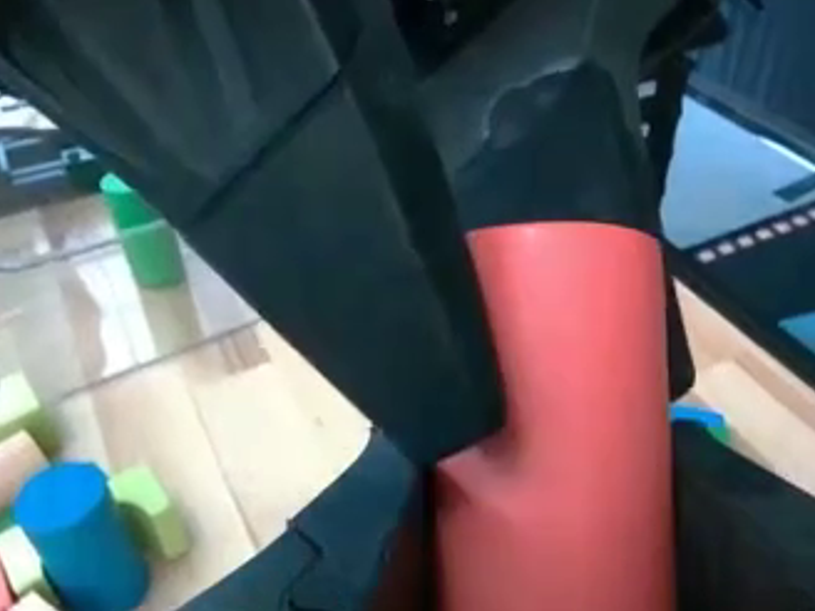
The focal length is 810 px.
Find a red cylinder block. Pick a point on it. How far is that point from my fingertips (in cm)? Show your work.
Where the fingertips would meet: at (539, 466), depth ≈ 11.0 cm
Red cylinder block: at (550, 408), depth ≈ 8.4 cm
Ahead = object depth - fingertip depth = 8.4 - 11.0 = -2.6 cm
Right of the fingertips ≈ -0.1 cm
Down from the fingertips ≈ -1.0 cm
Straight-line distance = √(ahead² + right² + down²) = √((-2.6)² + (-0.1)² + (-1.0)²) = 2.8 cm
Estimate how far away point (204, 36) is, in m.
0.086
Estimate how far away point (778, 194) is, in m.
2.110
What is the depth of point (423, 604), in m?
0.088
